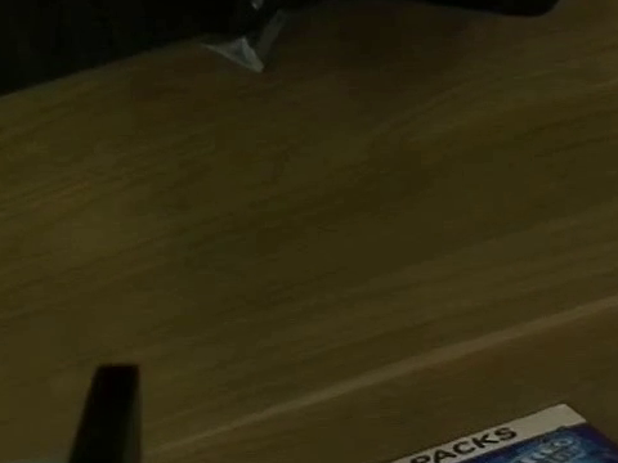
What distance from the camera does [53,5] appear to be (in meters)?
1.282

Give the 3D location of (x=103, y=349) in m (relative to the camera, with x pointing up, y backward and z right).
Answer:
(-0.090, -0.705, -0.157)

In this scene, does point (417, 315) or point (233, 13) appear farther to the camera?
point (417, 315)

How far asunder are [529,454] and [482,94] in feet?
0.899

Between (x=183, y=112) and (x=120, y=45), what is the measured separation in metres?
0.683

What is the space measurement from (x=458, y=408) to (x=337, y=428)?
10.0 cm

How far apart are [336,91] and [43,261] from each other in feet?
0.813

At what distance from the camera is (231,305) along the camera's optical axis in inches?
28.16

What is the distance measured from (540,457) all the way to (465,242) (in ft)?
0.560

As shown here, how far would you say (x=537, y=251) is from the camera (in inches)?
29.72

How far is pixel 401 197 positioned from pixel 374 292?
0.077 meters

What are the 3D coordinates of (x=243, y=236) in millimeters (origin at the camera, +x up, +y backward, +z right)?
(-4, -705, -50)

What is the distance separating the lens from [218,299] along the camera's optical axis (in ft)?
2.337

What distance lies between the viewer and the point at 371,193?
2.349 feet

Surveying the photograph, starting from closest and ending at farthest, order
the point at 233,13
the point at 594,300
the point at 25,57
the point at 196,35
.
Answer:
1. the point at 233,13
2. the point at 196,35
3. the point at 594,300
4. the point at 25,57

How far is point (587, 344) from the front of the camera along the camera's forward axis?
78.3 centimetres

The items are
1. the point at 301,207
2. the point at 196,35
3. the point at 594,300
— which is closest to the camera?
the point at 196,35

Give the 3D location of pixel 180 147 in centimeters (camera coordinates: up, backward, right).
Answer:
(6.1, -67.9, -9.4)

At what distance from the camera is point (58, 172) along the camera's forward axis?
667mm

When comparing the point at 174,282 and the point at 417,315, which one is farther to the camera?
the point at 417,315

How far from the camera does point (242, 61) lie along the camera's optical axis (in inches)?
26.24

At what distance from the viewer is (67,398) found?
71.0cm

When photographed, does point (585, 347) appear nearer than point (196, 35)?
No
